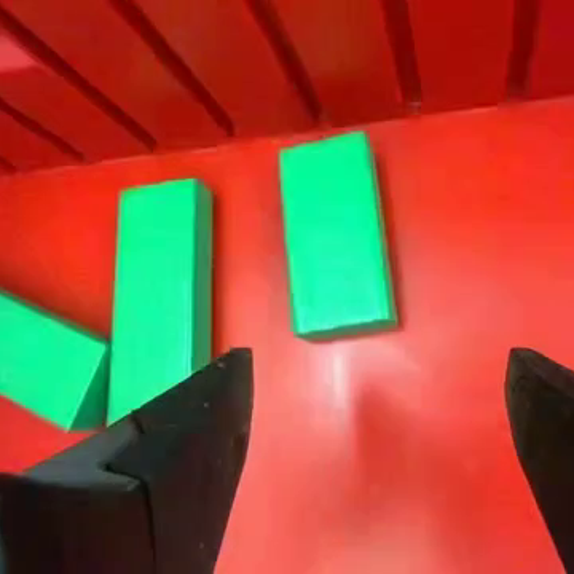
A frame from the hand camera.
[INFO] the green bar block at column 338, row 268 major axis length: 6.0 cm
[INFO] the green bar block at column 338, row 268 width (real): 2.9 cm
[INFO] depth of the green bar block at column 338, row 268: 15.3 cm
